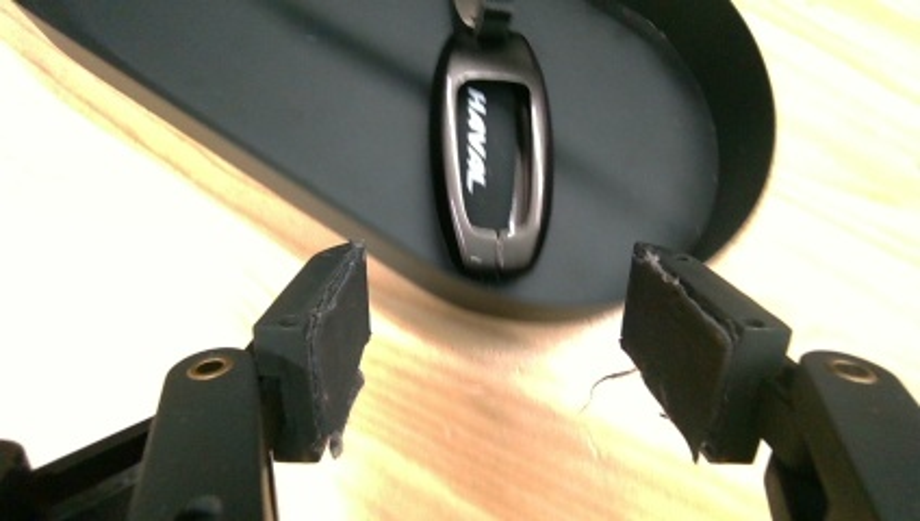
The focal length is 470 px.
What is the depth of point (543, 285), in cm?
15.9
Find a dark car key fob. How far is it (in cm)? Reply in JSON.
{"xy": [489, 133], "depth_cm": 15.8}
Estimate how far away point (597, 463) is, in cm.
14.6
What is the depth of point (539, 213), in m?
0.15
